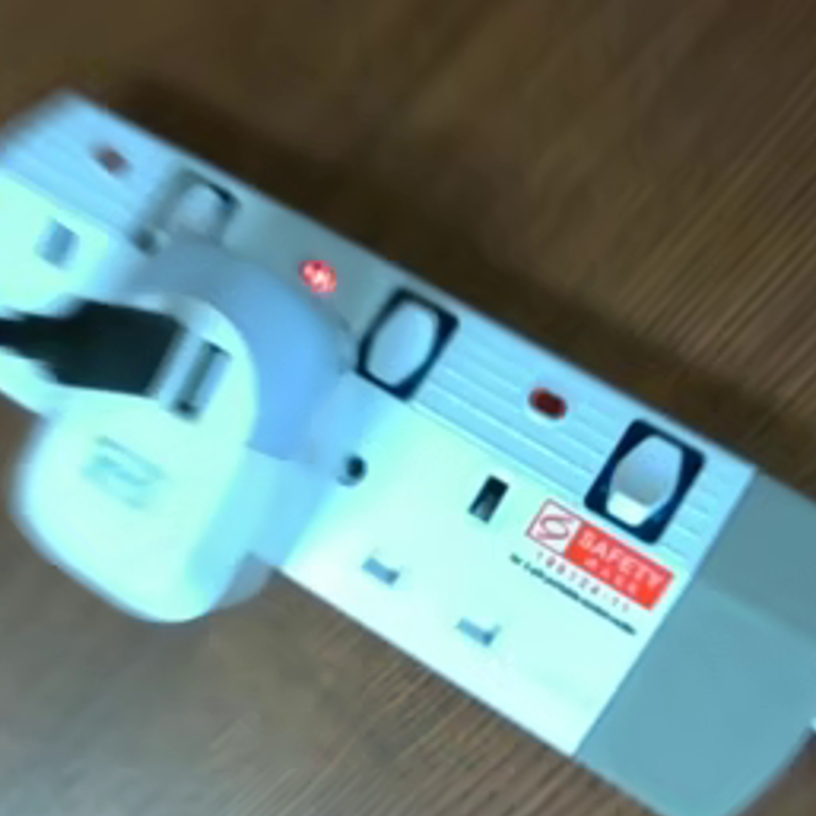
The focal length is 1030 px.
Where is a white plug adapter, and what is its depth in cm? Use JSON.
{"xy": [166, 484], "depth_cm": 18.7}
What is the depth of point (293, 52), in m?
0.236
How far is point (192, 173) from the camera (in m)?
0.225
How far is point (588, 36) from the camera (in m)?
0.216
